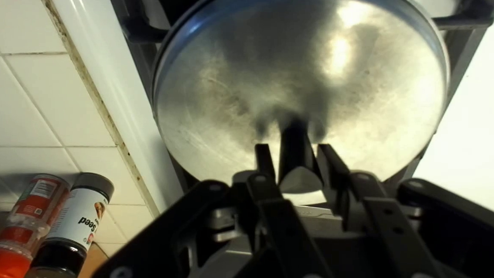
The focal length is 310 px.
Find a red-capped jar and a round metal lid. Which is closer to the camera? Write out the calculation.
Red-capped jar: pixel (28, 222), depth ≈ 33.4 cm
Round metal lid: pixel (300, 69), depth ≈ 14.0 cm
Depths: 14.0 < 33.4
Closer to the camera: round metal lid
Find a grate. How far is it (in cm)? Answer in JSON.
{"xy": [147, 34], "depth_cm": 22.2}
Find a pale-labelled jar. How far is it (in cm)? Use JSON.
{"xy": [76, 214], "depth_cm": 33.2}
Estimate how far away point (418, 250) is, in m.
0.078
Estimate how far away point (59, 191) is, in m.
0.374
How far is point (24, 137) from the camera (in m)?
0.337
